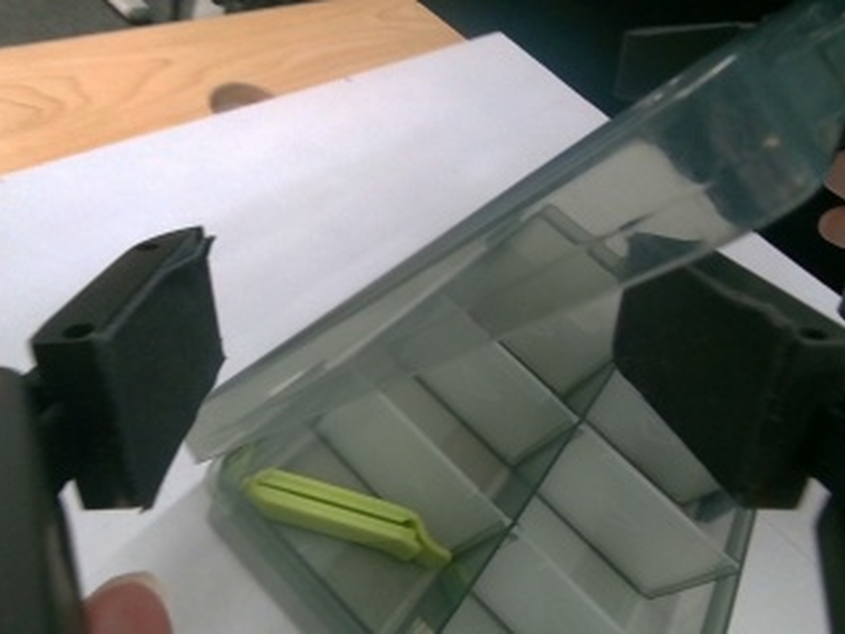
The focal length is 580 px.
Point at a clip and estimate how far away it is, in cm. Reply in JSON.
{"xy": [297, 500], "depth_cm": 16.9}
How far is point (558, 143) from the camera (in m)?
0.391
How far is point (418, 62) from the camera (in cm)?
38.5
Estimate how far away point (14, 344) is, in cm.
18.0
